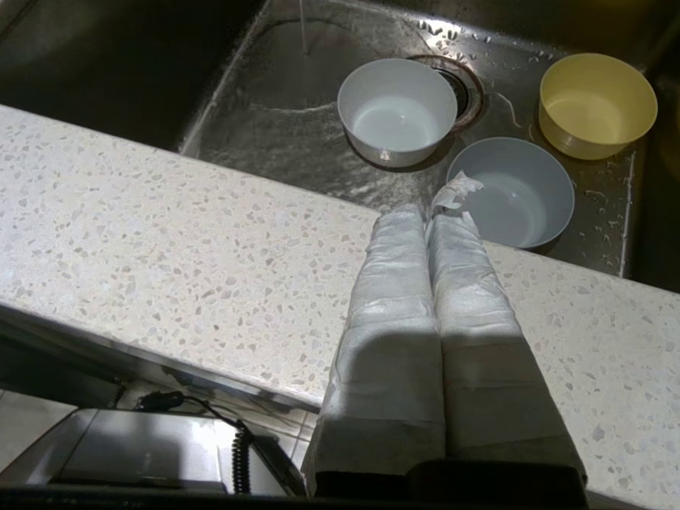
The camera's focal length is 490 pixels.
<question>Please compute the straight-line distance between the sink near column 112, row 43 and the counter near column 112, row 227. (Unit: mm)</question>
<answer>251</answer>
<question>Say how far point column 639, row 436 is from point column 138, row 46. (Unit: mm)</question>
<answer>468</answer>
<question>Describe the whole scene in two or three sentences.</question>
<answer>A gripper with two fingers wrapped in white material reaches over a pale speckled counter towards a metal sink. Three bowls, one white, one grey and one yellow, sit in the wet sink, and a thin stream of water runs into it. Below the counter, part of a grey machine with a coiled black cable can be seen above a tiled floor.</answer>
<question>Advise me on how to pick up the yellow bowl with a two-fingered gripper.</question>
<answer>Put one finger inside the bowl and the other outside, then gently pinch the rim and lift it straight up.</answer>
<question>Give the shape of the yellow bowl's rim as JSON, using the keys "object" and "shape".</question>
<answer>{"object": "yellow bowl rim", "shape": "round"}</answer>
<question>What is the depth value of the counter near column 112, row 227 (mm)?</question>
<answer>248</answer>
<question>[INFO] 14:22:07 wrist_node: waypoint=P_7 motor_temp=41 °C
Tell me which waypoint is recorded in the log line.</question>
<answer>The recorded waypoint is P_7.</answer>
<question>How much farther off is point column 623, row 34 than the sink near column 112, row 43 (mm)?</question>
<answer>90</answer>
